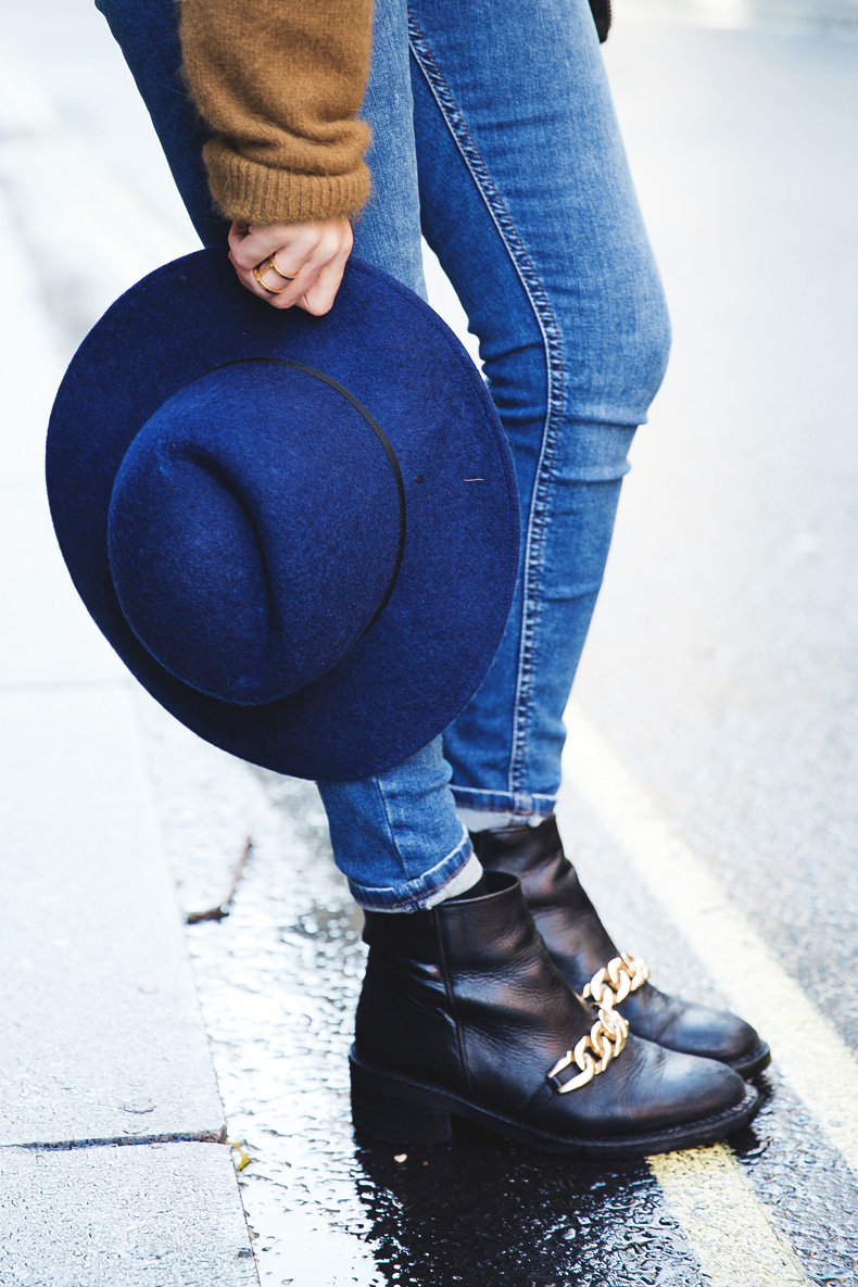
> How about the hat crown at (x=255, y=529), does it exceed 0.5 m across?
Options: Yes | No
No
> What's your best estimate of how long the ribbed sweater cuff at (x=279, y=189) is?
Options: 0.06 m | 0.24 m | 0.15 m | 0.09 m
0.09 m
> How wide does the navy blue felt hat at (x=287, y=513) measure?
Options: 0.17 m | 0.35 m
0.35 m
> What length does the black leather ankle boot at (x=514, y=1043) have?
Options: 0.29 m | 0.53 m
0.29 m
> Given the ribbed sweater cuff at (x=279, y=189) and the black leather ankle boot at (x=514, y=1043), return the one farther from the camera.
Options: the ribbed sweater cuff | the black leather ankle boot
the black leather ankle boot
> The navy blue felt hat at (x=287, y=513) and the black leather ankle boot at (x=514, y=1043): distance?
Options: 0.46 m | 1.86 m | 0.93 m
0.46 m
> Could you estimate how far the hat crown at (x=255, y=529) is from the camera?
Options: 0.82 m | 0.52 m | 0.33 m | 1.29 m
1.29 m
